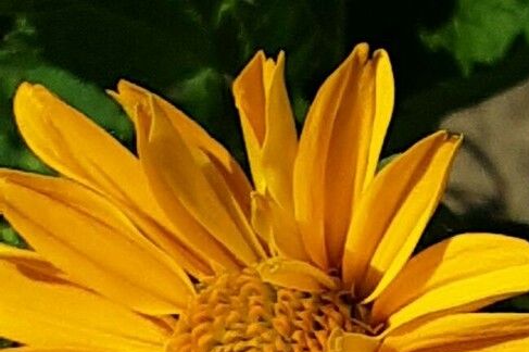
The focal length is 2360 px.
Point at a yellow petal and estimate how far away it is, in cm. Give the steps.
Position in the image: (340, 151)
Edge pixels: (312, 260), (368, 49)
Size in the image = √((368 - 312)² + (260 - 49)²) = 218 px
True size ≈ 1.9 cm
Depth = focal length × true size / size in the image = 2360 × 1.9 / 218 = 20.6 cm
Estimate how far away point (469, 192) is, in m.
0.30
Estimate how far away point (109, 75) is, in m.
0.26
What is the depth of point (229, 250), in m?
0.21
